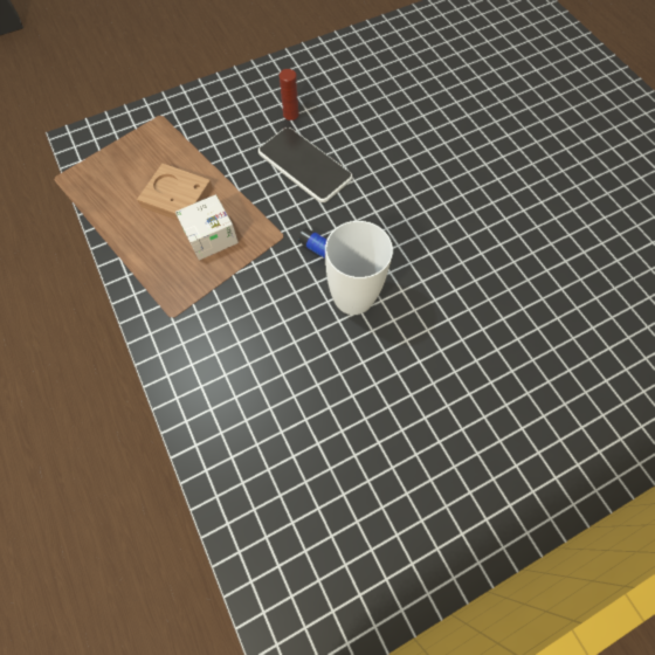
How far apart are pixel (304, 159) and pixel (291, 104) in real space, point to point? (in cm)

10.1 cm

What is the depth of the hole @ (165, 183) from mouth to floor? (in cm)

0.7 cm

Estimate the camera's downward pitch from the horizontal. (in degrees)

67°

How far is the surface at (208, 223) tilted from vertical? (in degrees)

90°

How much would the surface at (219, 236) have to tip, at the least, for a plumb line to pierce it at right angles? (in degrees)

89°

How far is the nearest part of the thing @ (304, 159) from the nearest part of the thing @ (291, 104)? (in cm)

2.2 cm

